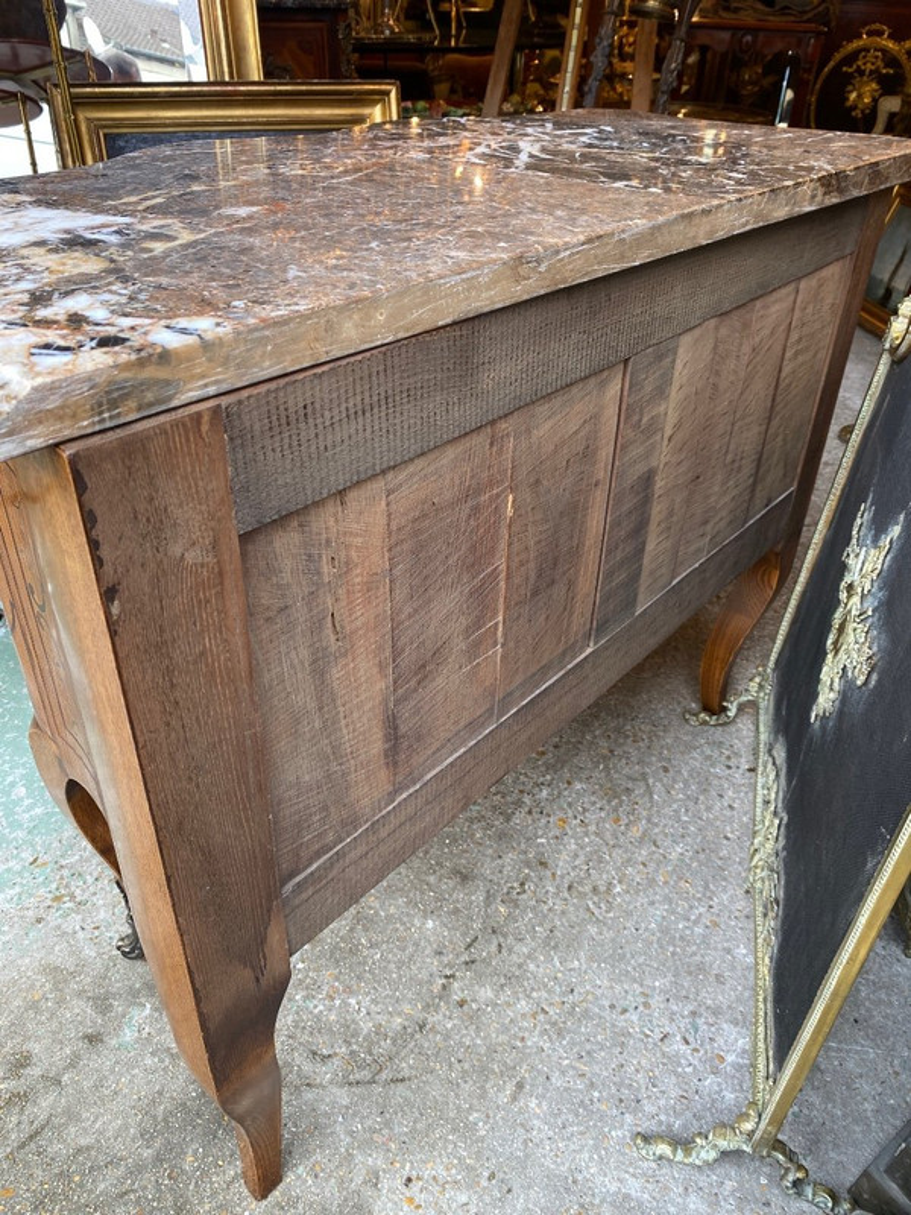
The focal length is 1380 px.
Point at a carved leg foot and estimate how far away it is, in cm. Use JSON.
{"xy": [738, 624], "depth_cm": 192.9}
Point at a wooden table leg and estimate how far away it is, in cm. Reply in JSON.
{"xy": [782, 559], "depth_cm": 189.3}
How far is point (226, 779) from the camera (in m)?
1.148
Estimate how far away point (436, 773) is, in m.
1.357
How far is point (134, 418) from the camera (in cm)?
100.5
